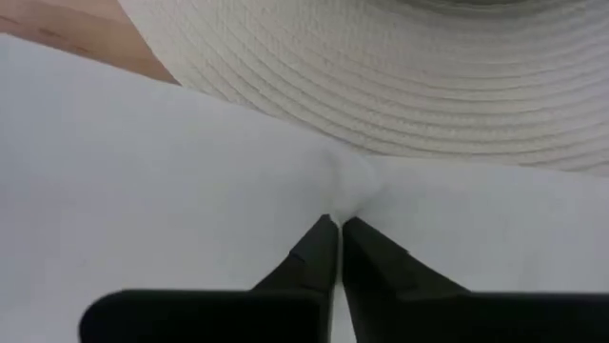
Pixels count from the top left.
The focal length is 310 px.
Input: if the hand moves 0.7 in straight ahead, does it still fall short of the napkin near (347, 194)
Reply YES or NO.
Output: YES
